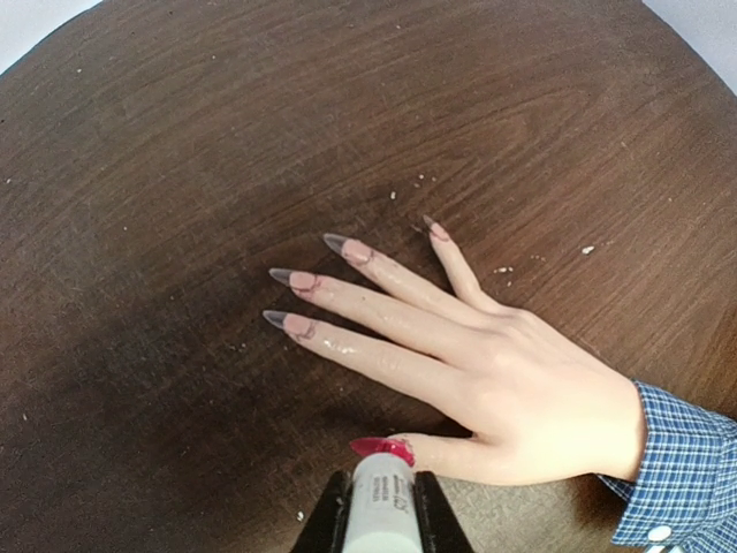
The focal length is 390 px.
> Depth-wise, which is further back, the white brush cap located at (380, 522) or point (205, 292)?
Point (205, 292).
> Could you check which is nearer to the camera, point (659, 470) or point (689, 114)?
Point (659, 470).
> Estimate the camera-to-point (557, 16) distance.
About 0.286 meters.
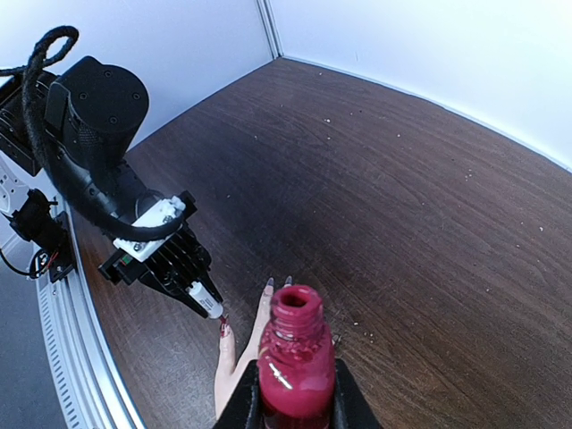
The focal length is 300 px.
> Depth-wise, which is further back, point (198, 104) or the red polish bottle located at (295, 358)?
Point (198, 104).
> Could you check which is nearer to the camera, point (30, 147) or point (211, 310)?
Point (30, 147).
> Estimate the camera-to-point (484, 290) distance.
About 0.296 meters.
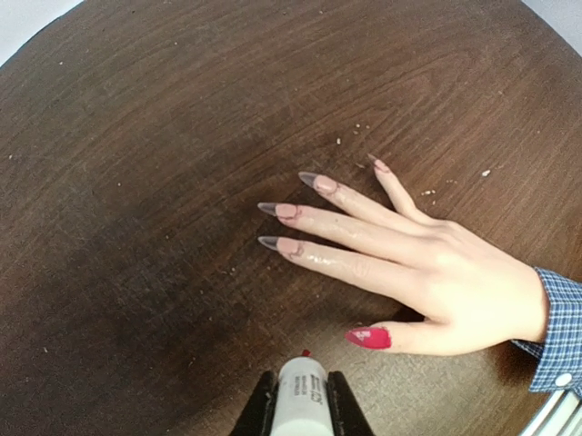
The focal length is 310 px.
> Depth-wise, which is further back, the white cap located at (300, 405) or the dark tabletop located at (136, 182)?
The dark tabletop.
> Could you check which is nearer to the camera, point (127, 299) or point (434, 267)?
Point (434, 267).
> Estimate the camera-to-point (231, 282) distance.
About 0.190 meters.
